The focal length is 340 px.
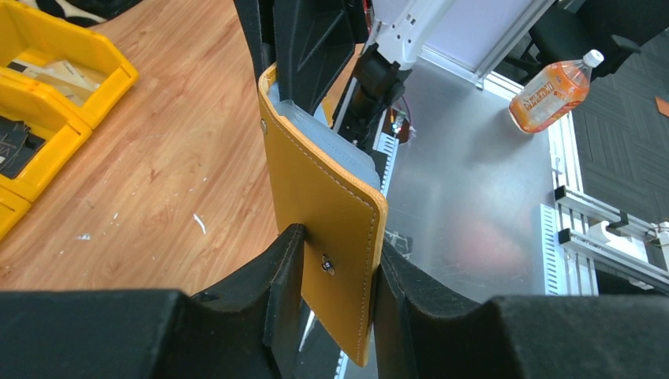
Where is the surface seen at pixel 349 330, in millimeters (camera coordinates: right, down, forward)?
(4, 60, 149)

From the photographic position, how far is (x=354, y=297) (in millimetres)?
131

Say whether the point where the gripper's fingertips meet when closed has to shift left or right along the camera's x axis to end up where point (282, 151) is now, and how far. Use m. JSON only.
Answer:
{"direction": "left", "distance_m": 0.022}

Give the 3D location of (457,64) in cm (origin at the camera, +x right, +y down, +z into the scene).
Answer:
(29.4, -32.3, 85.3)

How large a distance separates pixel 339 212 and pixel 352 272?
2.5cm

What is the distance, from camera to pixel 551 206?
727mm

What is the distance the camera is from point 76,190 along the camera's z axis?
449 millimetres

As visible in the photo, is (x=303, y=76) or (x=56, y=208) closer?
(x=303, y=76)

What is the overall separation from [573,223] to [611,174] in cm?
211.6

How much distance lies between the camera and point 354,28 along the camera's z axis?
0.19m

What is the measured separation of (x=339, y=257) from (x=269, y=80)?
87mm

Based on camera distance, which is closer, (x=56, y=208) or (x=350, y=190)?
(x=350, y=190)

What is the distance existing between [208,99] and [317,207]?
52.8 cm

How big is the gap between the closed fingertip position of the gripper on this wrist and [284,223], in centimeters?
3.2

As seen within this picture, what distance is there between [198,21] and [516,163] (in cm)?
72.6

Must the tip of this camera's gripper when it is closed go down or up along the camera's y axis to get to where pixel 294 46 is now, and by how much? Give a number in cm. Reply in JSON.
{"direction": "up", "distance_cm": 8.6}

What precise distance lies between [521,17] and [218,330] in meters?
0.89

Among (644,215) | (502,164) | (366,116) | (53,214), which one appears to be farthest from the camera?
(644,215)

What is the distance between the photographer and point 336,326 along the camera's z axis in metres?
0.16

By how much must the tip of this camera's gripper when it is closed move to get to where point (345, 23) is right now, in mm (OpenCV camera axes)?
(4, -112, 38)

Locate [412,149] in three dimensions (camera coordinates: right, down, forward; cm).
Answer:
(14.4, -8.6, 67.7)

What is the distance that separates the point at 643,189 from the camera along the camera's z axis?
237.7 centimetres

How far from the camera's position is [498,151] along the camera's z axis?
756 millimetres

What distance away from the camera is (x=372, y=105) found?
2.009ft

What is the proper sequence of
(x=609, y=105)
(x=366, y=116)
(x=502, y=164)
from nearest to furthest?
(x=366, y=116) < (x=502, y=164) < (x=609, y=105)

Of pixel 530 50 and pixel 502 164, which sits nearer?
pixel 502 164

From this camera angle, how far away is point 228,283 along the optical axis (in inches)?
3.44
